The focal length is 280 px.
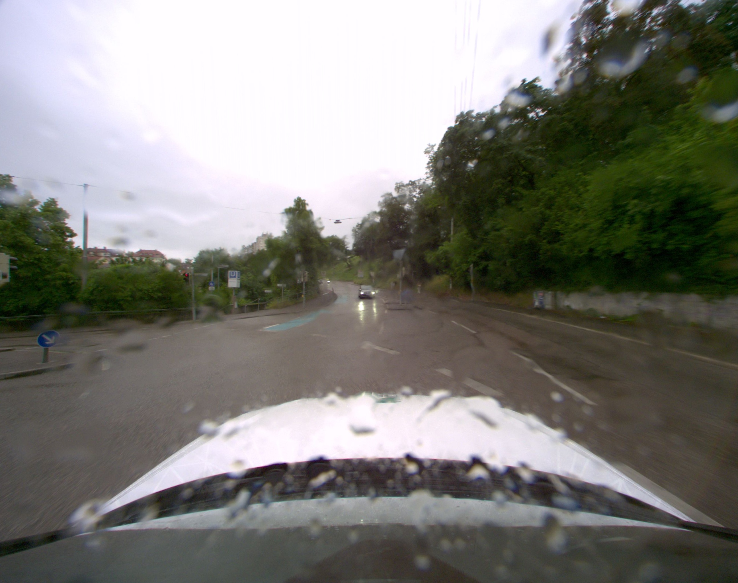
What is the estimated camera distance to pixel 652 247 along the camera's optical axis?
30.3 feet

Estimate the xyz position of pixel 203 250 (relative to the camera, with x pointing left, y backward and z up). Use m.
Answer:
(43.06, -69.73, 9.79)

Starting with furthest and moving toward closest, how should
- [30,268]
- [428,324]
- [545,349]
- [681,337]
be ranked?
[30,268] → [428,324] → [681,337] → [545,349]

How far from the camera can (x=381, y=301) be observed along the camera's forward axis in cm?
2651

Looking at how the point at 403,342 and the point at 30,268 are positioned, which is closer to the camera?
the point at 403,342

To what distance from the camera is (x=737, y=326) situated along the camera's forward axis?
286 inches

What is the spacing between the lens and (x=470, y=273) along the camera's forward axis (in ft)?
78.8

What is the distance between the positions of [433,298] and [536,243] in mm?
14761

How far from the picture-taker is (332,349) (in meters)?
7.14

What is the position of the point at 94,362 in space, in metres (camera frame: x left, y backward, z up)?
(7.04, -6.95, -1.80)

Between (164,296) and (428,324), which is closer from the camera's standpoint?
(428,324)

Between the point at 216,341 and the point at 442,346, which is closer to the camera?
the point at 442,346

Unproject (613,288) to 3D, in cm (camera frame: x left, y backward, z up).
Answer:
(-1011, -1164, 6)

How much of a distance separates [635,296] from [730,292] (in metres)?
3.30

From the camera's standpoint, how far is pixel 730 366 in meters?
5.12

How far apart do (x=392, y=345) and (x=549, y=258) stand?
12.2 meters

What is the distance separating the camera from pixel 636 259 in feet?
32.8

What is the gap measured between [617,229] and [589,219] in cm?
105

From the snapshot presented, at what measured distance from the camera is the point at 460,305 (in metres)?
21.6

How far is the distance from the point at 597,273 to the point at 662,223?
3749mm

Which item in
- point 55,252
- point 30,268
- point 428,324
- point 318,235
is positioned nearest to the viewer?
point 428,324

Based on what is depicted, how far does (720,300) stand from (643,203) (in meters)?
3.32

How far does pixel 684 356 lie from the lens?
594 centimetres
